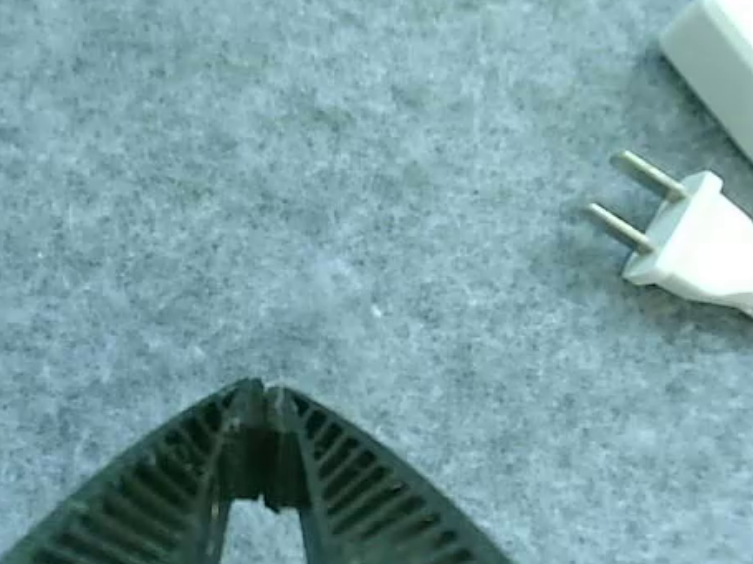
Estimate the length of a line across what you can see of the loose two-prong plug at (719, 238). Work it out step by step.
Actual size: about 2.0 cm
Endpoints: (696, 302), (733, 203)
Size in the image = sqrt((733 - 696)^2 + (302 - 203)^2) = 106 px
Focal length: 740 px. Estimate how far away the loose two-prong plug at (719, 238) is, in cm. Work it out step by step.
Distance from the camera = focal length * actual size / size in the image = 740 * 2.0 / 106 = 14.0 cm
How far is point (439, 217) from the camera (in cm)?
15.2
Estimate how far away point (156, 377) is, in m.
0.144
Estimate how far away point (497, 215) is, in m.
0.152
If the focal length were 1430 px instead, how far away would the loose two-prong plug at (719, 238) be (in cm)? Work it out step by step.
Distance from the camera = focal length * actual size / size in the image = 1430 * 2.0 / 106 = 27.0 cm
